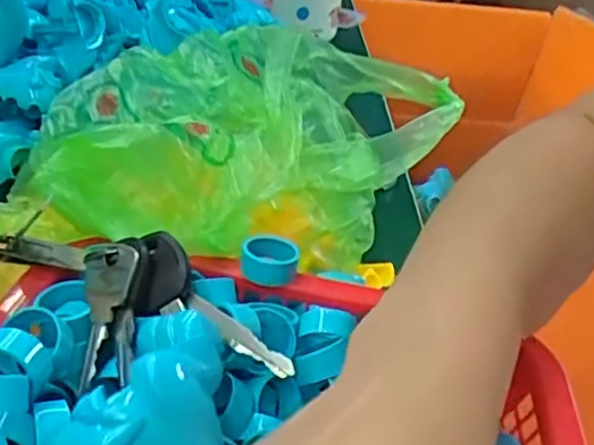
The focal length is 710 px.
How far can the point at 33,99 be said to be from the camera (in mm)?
429

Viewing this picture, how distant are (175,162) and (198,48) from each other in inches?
5.69

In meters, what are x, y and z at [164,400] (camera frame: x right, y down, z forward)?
(-0.040, 0.053, 0.212)

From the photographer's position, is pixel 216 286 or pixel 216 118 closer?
pixel 216 286

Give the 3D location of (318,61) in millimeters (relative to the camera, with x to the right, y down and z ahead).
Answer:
(14, -105, 466)

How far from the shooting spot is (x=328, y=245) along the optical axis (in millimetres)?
379

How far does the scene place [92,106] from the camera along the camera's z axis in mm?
395

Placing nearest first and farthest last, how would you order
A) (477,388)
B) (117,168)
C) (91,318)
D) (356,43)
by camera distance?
(477,388) → (91,318) → (117,168) → (356,43)

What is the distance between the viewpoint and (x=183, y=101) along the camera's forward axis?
1.314 ft

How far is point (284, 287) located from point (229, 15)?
436mm

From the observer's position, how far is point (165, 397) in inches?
8.38

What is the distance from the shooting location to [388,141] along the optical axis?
44.5cm

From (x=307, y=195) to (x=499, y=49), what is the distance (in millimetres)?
820

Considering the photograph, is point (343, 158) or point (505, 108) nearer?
point (343, 158)

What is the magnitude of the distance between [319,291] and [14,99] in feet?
0.802

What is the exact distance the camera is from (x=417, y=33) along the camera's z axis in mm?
992

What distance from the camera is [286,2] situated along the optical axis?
2.295 ft

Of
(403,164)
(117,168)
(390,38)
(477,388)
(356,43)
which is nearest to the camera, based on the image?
(477,388)

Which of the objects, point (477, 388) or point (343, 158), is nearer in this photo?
point (477, 388)

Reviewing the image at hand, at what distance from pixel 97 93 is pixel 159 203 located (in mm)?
126

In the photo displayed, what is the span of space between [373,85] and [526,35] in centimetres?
68.4

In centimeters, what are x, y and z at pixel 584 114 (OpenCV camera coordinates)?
(13.1, -4.9, 32.9)

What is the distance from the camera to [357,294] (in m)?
0.310
